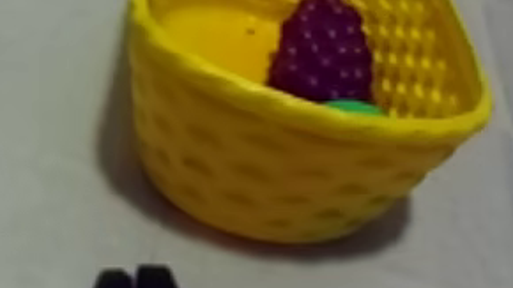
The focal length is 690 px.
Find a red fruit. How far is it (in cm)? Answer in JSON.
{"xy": [321, 71], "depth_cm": 38.1}
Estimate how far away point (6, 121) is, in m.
0.358
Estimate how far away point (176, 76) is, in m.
0.267
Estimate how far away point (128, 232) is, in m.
0.326
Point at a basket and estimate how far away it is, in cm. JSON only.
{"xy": [283, 168], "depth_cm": 28.1}
